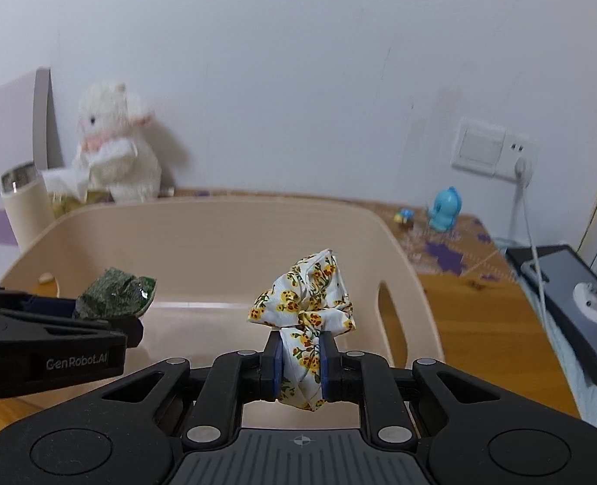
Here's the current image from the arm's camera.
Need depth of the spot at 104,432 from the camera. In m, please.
Roughly 0.05 meters.
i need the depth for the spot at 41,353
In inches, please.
Roughly 3 inches.
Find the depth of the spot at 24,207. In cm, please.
Roughly 29 centimeters.
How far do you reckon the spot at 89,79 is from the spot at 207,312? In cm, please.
Roughly 52 centimeters.
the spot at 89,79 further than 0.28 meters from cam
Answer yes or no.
Yes.
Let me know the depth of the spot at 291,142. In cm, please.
Roughly 53 centimeters.
